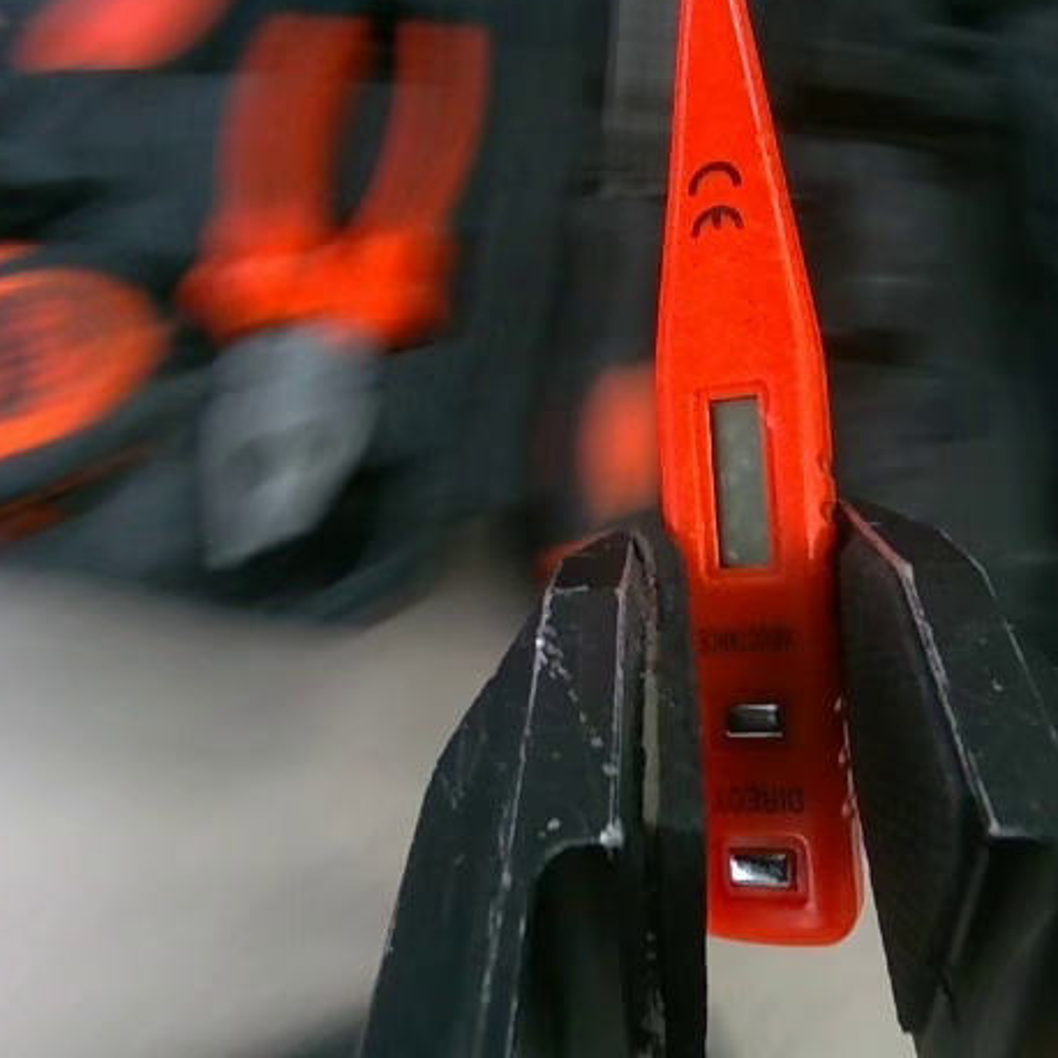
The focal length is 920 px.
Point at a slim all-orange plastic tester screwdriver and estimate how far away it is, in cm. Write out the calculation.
Location: (731, 412)
Edges: (662, 453), (828, 442)
Size in pixels = sqrt((828 - 662)**2 + (453 - 442)**2) = 166 px
Actual size ~ 1.7 cm
Distance = focal length * actual size / size in pixels = 920 * 1.7 / 166 = 9.4 cm
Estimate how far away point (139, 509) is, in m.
0.162
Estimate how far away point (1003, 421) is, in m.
0.199
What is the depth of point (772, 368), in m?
0.095
